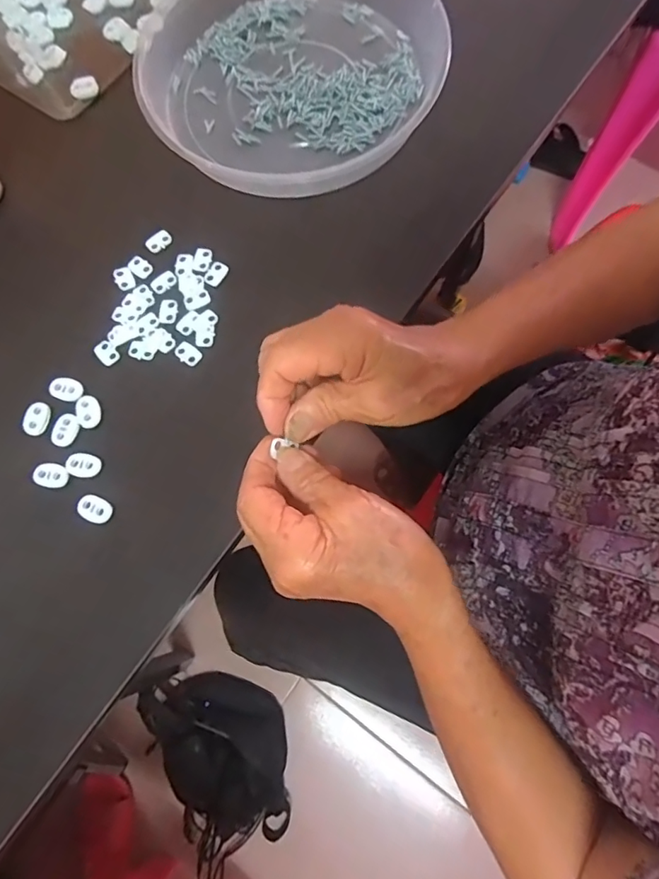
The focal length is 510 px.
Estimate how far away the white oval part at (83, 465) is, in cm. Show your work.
Edge pixels: (64, 465), (102, 465)
Actual span ≈ 2.5 cm
Span in the image = 102 − 64 = 38 px
Distance from the camera = focal length × actual span / span in the image = 510 × 2.5 / 38 = 33.6 cm
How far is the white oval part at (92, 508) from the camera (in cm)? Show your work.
Edge pixels: (78, 502), (111, 517)
Actual span ≈ 2.4 cm
Span in the image = √((111 − 78)² + (517 − 502)²) = 36 px
Distance from the camera = focal length × actual span / span in the image = 510 × 2.4 / 36 = 34.0 cm
